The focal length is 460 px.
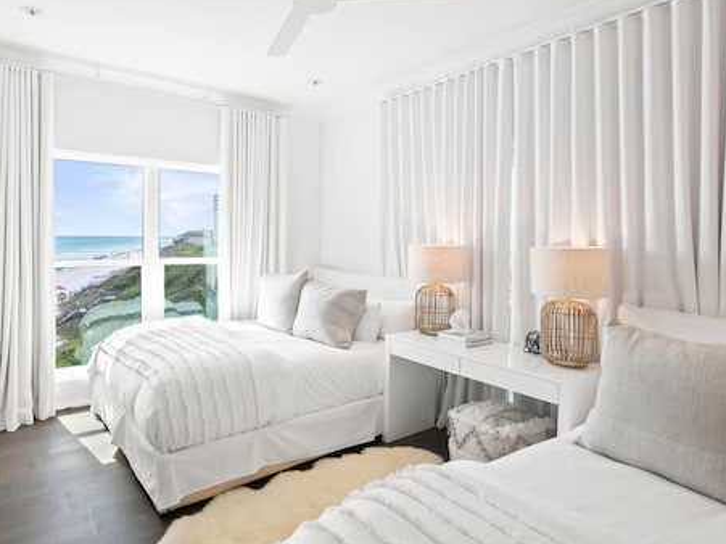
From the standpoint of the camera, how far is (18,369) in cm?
308

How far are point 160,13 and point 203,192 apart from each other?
191 cm

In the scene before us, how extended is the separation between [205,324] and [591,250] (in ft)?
8.25

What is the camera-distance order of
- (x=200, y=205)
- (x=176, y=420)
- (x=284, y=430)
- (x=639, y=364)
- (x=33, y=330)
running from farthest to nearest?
(x=200, y=205) → (x=33, y=330) → (x=284, y=430) → (x=176, y=420) → (x=639, y=364)

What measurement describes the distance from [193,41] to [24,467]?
2853 millimetres

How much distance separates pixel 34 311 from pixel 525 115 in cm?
370

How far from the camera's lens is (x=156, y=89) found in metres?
3.70

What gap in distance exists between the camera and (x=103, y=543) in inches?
78.3

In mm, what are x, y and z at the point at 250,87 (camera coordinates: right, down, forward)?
(-1018, -1653, 3936)

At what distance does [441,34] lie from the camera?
9.74 feet

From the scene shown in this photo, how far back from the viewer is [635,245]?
2.55 m

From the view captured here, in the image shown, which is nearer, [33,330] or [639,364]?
[639,364]

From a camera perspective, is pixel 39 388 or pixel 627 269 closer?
pixel 627 269

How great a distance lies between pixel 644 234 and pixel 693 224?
0.20 meters

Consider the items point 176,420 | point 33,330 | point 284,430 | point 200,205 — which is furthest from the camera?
point 200,205

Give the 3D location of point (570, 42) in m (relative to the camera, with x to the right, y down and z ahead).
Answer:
(1.20, -1.35, 2.74)

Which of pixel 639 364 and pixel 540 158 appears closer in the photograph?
pixel 639 364

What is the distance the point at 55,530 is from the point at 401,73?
3641 mm

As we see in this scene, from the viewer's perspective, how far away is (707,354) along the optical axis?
63.6 inches

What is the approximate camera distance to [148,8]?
247 centimetres

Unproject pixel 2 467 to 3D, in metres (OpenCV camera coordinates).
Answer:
(-2.11, 1.14, 2.54)

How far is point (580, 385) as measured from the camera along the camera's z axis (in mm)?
2302

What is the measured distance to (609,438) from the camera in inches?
68.8
